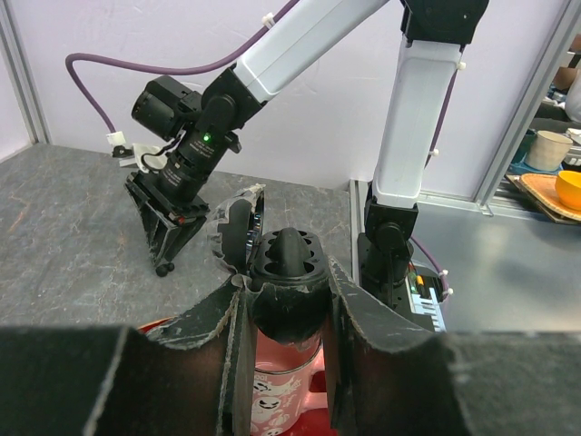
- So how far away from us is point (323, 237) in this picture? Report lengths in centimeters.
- It's roughly 62.8 cm from the lens.
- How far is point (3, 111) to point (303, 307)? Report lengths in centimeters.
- About 90.7 cm, straight-line.
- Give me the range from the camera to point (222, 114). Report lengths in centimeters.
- 40.3 cm or so.
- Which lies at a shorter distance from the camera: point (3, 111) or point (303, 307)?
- Point (303, 307) is nearer.
